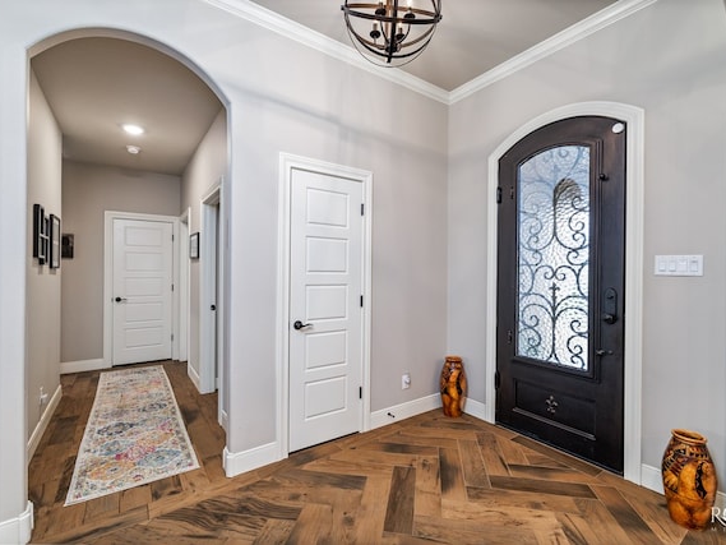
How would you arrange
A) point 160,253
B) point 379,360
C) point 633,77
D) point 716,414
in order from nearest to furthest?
point 716,414 → point 633,77 → point 379,360 → point 160,253

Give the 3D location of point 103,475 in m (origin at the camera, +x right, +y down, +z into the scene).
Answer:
(-1.62, 1.27, 2.32)

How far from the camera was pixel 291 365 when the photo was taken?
8.45 feet

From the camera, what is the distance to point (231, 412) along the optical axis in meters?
2.31

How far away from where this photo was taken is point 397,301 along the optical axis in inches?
123

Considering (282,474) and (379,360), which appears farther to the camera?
(379,360)

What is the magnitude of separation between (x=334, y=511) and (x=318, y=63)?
2.89 meters

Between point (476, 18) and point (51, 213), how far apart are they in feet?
13.1

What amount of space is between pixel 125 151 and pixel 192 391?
3.02 m

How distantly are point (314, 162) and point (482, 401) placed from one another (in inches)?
94.9

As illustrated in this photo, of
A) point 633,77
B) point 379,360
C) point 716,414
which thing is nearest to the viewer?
point 716,414

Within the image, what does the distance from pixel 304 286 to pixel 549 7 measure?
2454 millimetres

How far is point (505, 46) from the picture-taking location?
2.73 m

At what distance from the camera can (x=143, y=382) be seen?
438cm

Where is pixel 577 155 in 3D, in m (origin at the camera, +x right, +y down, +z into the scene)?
(1.48, -0.81, 2.49)

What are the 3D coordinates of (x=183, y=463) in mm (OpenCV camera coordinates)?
(-1201, 1282, 2476)

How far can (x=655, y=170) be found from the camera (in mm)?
2143

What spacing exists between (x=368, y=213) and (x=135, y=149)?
333cm

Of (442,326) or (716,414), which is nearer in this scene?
(716,414)

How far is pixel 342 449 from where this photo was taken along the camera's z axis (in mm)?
2629

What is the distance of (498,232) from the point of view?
3.02 meters

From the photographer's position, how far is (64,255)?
488 centimetres

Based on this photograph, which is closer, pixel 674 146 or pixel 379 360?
pixel 674 146
